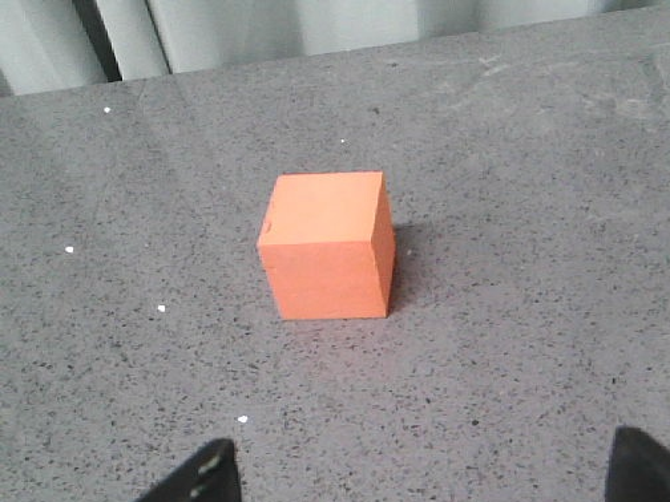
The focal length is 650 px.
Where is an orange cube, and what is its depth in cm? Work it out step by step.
Position in the image: (326, 245)
Endpoints: (323, 174), (328, 318)
Apparent size = √((328 - 323)² + (318 - 174)²) = 144 px
Physical size ≈ 8.1 cm
Depth = focal length × physical size / apparent size = 650 × 8.1 / 144 = 36.6 cm
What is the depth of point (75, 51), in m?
0.586
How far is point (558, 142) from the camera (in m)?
0.474
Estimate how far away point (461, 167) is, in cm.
46.6
